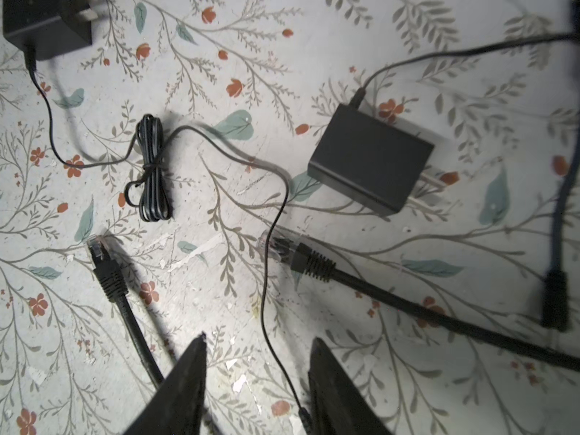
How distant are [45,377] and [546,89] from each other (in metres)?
0.344

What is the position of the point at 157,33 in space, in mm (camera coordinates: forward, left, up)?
(163, 96, 125)

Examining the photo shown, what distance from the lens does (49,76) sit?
6.54 inches

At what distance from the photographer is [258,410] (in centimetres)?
14.1

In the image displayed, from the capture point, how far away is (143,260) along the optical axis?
0.497ft

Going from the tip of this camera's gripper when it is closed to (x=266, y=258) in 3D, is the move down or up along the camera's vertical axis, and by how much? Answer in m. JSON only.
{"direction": "up", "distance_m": 0.025}

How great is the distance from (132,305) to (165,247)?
1.67 inches

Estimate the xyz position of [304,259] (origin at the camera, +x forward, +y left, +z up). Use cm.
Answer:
(13.4, -0.7, -2.1)

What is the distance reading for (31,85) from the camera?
0.167m

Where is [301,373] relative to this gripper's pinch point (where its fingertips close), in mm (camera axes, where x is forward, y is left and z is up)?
(47, -19, -34)

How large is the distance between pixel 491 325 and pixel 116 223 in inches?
8.86

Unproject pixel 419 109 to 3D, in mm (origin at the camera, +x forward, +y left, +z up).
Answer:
(149, -73, 58)

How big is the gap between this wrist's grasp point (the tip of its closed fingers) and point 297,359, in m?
0.058

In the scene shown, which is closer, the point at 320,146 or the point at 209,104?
the point at 320,146

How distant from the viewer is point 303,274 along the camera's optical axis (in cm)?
14.6

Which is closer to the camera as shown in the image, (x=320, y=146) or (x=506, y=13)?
(x=320, y=146)

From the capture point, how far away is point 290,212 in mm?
149

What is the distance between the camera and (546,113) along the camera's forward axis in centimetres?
14.6

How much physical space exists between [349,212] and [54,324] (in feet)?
0.691

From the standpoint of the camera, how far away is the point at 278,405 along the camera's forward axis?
141mm

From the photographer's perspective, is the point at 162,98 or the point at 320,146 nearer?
the point at 320,146

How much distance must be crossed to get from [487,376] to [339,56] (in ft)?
0.595

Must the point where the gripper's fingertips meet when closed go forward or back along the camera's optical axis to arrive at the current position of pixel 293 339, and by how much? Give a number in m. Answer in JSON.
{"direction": "forward", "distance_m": 0.049}

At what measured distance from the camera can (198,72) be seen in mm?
159

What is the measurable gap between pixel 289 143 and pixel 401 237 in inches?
3.22
